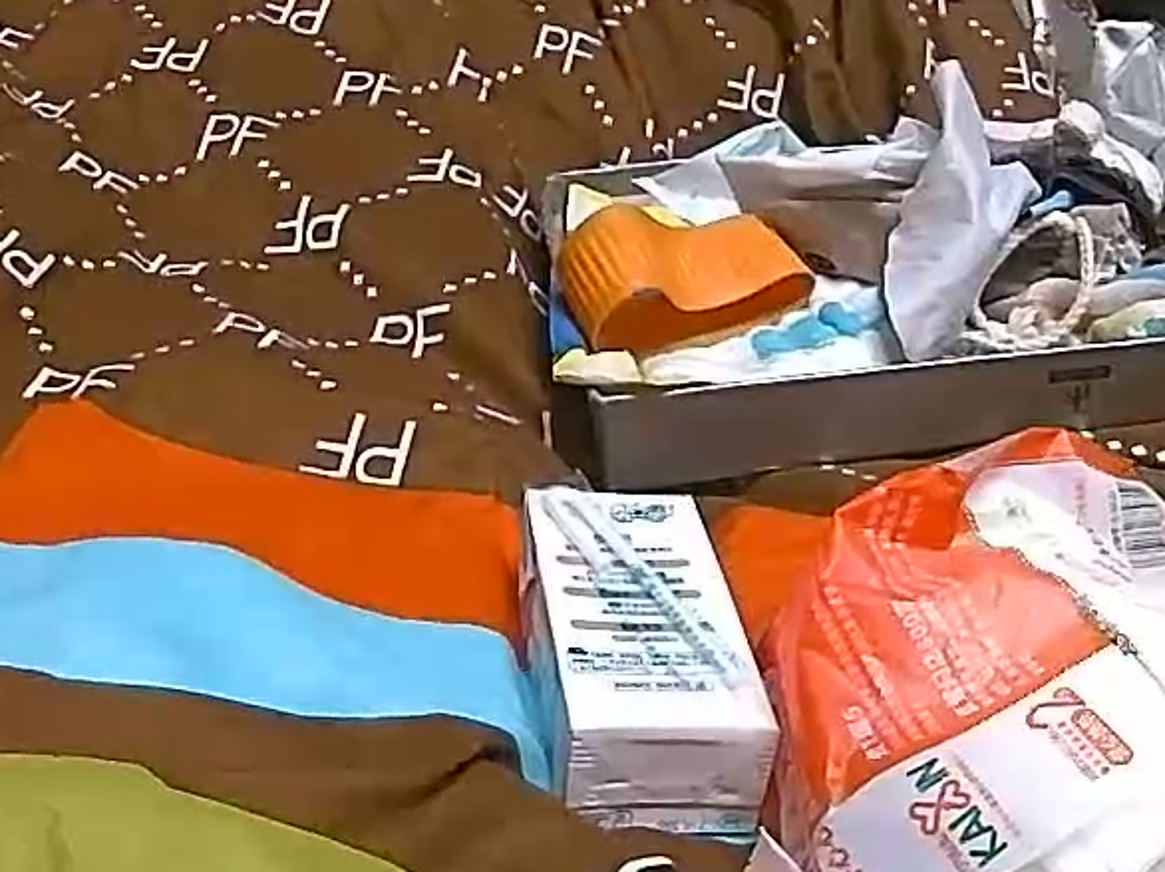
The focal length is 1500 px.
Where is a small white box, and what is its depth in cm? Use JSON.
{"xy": [643, 652], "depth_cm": 37.9}
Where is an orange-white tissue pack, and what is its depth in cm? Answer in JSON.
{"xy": [1016, 708], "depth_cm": 33.4}
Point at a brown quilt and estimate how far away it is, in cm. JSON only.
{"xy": [329, 112], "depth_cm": 63.9}
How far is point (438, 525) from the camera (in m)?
0.456
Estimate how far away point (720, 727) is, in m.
0.362
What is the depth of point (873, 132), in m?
0.766
